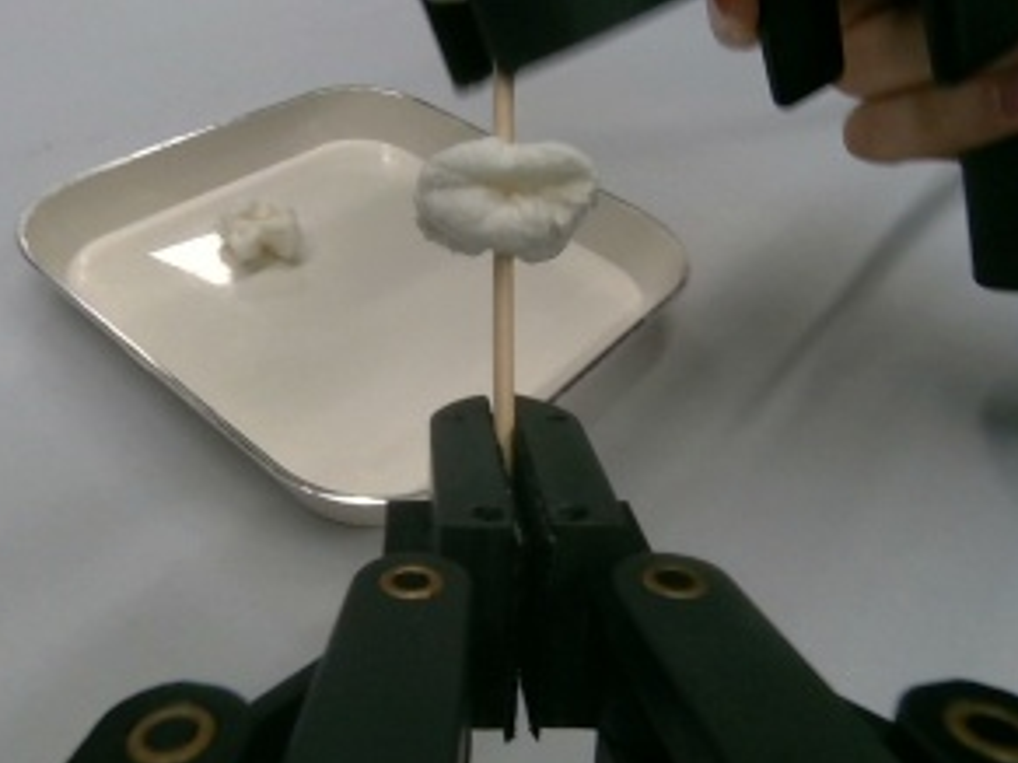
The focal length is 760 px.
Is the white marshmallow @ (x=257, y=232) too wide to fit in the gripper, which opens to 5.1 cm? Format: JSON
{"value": false}
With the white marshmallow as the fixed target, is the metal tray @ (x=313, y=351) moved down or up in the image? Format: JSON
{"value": "up"}
